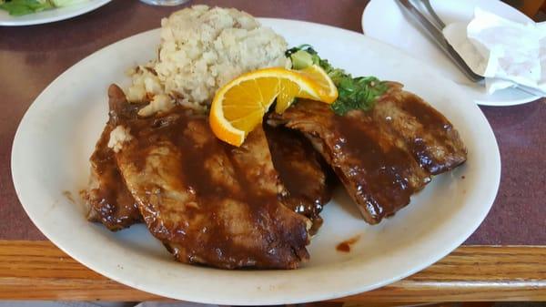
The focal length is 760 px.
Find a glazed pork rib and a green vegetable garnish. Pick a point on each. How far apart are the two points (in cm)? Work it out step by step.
Glazed pork rib: pixel (210, 194), depth ≈ 44.9 cm
Green vegetable garnish: pixel (342, 81), depth ≈ 53.0 cm
Offset in the image plane ≈ 11.3 cm
Depth offset = 53.0 − 44.9 = 8.1 cm
Straight-line distance = √(offset in the image plane² + depth offset²) = √(11.3² + 8.1²) = 13.9 cm
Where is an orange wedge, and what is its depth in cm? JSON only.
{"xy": [261, 97], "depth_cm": 49.4}
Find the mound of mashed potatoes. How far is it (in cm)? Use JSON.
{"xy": [203, 56], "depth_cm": 52.7}
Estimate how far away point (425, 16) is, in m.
0.664
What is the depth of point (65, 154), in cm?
50.7
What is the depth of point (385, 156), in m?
0.486
